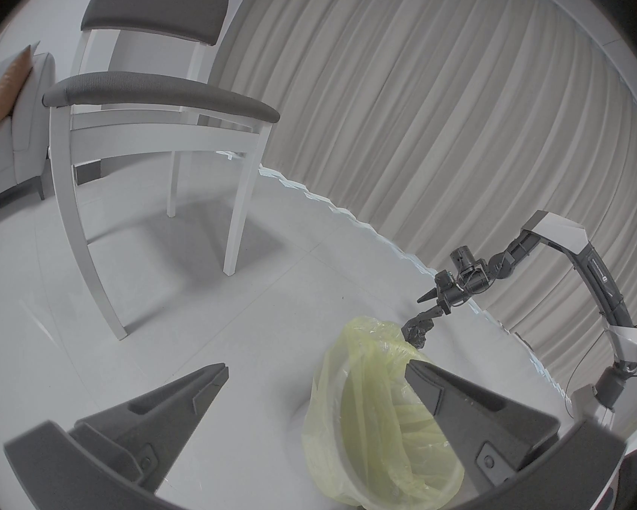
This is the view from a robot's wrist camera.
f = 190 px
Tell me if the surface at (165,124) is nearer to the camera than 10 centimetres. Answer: No
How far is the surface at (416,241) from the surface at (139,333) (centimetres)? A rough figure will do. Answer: Roughly 146 centimetres
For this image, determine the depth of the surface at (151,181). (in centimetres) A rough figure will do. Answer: Roughly 75 centimetres
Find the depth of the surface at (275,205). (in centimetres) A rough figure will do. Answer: Roughly 105 centimetres
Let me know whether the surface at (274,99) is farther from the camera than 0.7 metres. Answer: Yes
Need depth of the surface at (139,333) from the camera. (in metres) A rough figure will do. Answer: Roughly 0.30 metres
